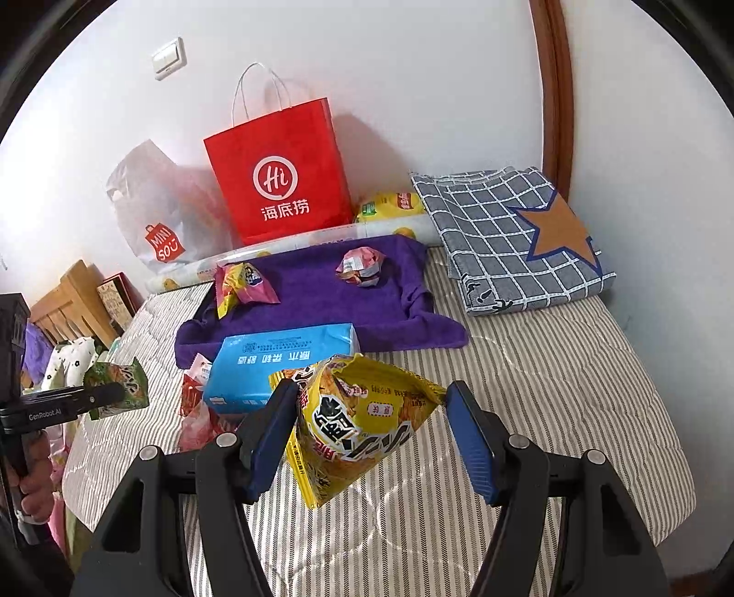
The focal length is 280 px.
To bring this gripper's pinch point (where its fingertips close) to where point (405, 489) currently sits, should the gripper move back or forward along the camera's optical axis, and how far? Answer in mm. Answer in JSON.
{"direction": "forward", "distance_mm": 74}

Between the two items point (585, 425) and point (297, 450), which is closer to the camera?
point (297, 450)

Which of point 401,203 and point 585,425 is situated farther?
point 401,203

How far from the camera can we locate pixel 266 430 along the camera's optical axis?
0.08 metres

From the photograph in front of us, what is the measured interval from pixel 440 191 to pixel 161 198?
1.692ft

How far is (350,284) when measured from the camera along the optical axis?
41.6 cm

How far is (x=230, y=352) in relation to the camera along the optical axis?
271 millimetres

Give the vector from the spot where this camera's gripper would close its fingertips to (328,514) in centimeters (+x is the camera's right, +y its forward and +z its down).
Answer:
(-3.9, 6.6, 13.6)

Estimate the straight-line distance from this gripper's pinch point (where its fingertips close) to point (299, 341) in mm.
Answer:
157

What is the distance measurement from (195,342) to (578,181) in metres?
0.77

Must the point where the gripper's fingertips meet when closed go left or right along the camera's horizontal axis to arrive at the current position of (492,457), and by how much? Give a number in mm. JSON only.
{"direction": "right", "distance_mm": 32}

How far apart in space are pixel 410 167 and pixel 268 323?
418 mm

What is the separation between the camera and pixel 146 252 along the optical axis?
1.571ft

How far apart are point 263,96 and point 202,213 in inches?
10.52

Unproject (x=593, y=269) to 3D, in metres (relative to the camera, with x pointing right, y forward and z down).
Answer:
(0.325, 0.318, -0.061)

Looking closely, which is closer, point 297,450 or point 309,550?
point 297,450

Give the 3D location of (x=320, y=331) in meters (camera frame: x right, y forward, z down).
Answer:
(-0.051, 0.277, 0.020)

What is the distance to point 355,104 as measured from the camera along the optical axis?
0.44 meters

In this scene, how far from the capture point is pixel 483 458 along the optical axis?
0.07 metres

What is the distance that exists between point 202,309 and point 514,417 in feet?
1.46

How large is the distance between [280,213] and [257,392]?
1.189ft

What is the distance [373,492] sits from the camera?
0.676 ft

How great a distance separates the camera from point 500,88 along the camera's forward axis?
1.306ft

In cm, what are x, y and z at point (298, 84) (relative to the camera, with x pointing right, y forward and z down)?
(-14.3, 40.1, -43.8)

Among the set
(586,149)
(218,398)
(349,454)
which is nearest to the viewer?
(349,454)

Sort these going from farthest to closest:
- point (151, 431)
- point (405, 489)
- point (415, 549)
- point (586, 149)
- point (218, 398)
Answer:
point (586, 149) > point (151, 431) > point (218, 398) > point (405, 489) > point (415, 549)

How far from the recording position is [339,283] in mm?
424
